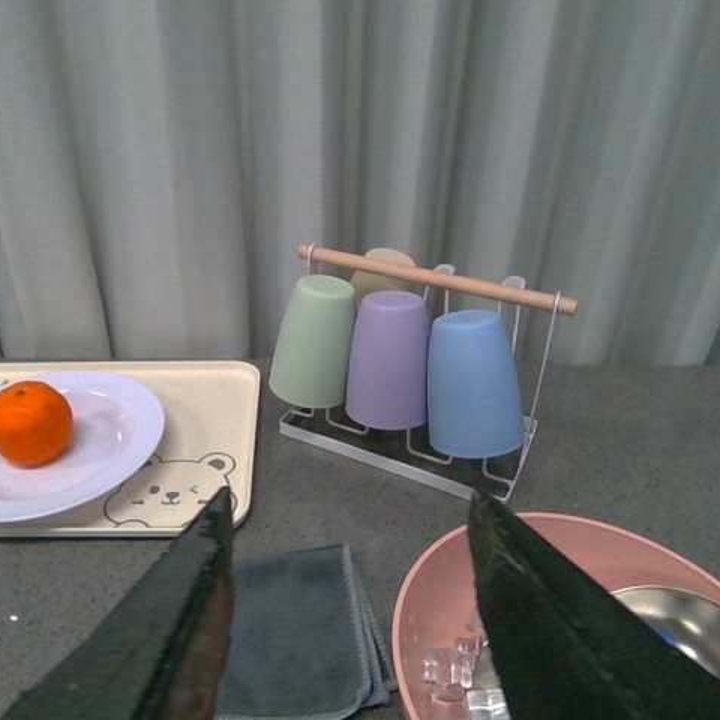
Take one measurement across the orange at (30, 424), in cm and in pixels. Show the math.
Actual size: about 8.0 cm
Opposite edges: (11, 384), (49, 461)
Size in the image = sqrt((49 - 11)^2 + (461 - 384)^2) = 86 px
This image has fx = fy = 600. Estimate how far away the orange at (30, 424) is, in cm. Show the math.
Depth = focal length * actual size / size in the image = 600 * 8.0 / 86 = 55.8 cm
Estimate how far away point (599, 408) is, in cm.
66.3
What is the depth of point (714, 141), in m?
0.646
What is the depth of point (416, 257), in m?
0.703
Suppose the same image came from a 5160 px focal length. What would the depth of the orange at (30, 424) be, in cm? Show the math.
Depth = focal length * actual size / size in the image = 5160 * 8.0 / 86 = 480.0 cm
